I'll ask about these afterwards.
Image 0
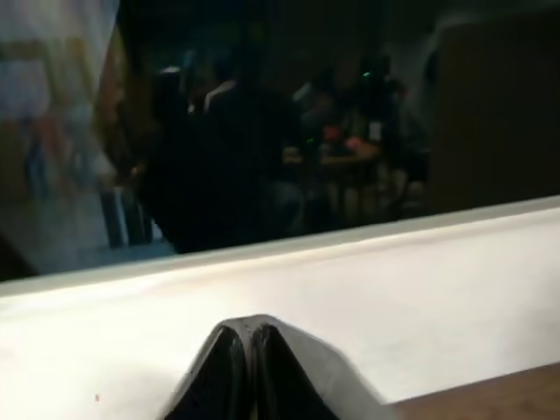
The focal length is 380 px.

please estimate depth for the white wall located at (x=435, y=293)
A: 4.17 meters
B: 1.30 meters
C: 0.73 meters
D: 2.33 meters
C: 0.73 meters

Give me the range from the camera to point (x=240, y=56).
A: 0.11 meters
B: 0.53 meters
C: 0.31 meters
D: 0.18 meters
B: 0.53 meters

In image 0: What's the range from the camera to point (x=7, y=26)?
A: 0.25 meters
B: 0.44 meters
B: 0.44 meters

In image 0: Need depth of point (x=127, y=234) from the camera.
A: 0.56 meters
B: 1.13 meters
A: 0.56 meters

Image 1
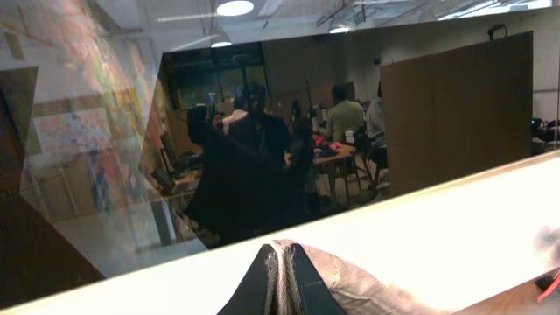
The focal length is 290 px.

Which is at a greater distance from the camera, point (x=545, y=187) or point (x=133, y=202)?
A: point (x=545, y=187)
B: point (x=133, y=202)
A: point (x=545, y=187)

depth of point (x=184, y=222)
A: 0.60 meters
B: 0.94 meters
A: 0.60 meters

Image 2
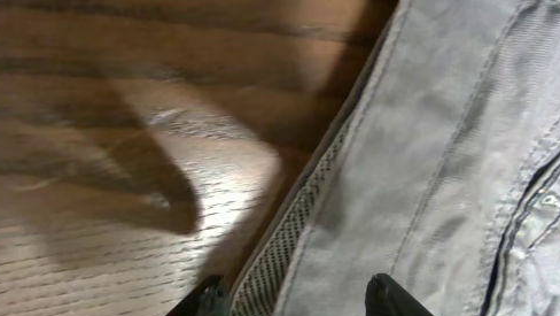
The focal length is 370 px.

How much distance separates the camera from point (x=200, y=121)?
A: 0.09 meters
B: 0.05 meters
A: 0.09 meters

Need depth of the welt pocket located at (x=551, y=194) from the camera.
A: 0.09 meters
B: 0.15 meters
B: 0.15 meters

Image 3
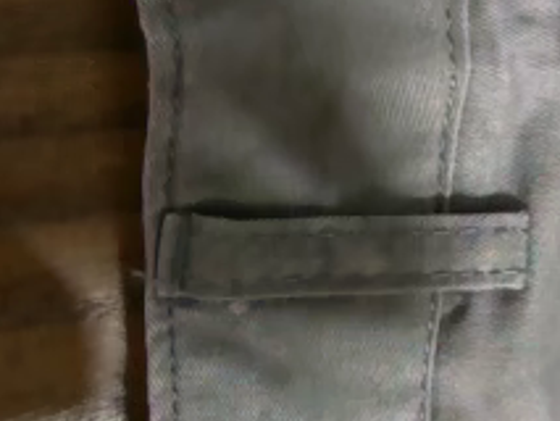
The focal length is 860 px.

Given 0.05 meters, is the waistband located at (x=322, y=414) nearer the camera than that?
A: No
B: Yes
A: No

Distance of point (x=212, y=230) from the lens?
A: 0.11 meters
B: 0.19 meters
A: 0.11 meters

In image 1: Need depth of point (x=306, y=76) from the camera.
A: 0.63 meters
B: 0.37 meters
A: 0.63 meters

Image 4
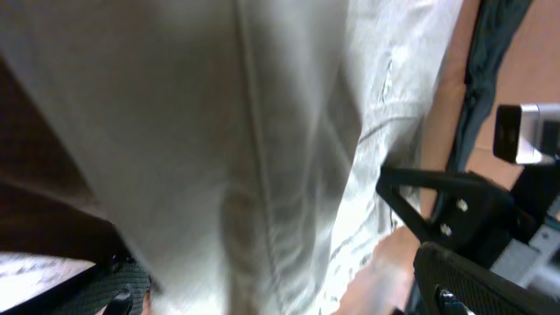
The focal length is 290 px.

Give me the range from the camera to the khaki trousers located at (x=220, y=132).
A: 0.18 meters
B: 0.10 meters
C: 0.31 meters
B: 0.10 meters

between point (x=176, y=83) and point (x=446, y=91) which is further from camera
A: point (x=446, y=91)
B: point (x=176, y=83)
A: point (x=446, y=91)

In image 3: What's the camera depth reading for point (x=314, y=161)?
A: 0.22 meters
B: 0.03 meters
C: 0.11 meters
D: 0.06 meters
C: 0.11 meters

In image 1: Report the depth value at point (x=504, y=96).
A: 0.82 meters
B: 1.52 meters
A: 0.82 meters

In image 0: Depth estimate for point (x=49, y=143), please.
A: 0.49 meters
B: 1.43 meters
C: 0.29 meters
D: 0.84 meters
A: 0.49 meters

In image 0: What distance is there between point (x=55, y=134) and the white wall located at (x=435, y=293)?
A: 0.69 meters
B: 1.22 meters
A: 0.69 meters

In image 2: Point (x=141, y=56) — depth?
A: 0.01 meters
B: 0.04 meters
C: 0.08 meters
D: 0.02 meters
C: 0.08 meters

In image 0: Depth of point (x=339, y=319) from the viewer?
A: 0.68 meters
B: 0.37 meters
A: 0.68 meters

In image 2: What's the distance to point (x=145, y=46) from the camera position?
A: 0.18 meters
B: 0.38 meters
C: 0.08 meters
C: 0.08 meters

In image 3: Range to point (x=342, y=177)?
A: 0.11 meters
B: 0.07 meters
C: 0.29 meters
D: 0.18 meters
A: 0.11 meters

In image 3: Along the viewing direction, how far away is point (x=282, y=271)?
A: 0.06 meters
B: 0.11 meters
B: 0.11 meters

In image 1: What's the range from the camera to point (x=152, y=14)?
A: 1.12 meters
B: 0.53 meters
B: 0.53 meters

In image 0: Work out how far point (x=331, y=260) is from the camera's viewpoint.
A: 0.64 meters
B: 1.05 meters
A: 0.64 meters

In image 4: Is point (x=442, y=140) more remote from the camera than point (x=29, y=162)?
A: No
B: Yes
B: Yes

